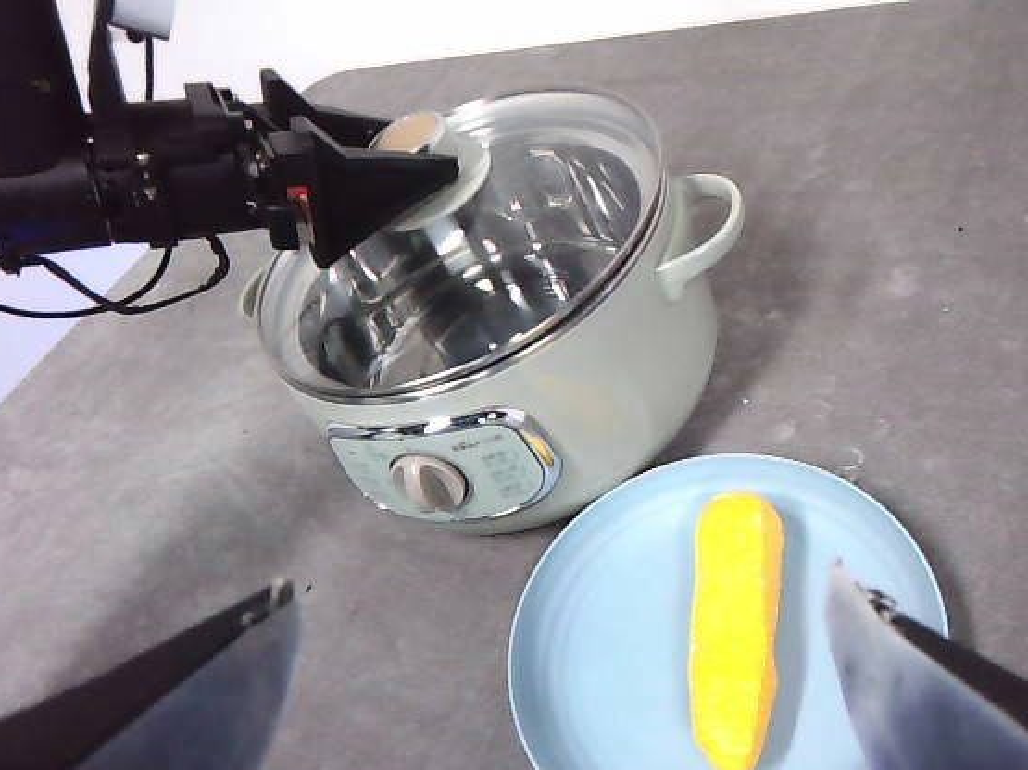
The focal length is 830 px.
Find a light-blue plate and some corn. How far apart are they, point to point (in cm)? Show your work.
Light-blue plate: at (601, 624), depth ≈ 42.5 cm
Corn: at (741, 532), depth ≈ 38.8 cm
Difference in the image plane ≈ 8.2 cm
Depth difference = 42.5 - 38.8 = 3.7 cm
Straight-line distance = sqrt(difference in the image plane^2 + depth difference^2) = sqrt(8.2^2 + 3.7^2) = 9.0 cm
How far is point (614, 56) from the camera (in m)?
0.810
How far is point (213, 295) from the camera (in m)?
0.785
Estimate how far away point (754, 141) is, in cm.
64.4
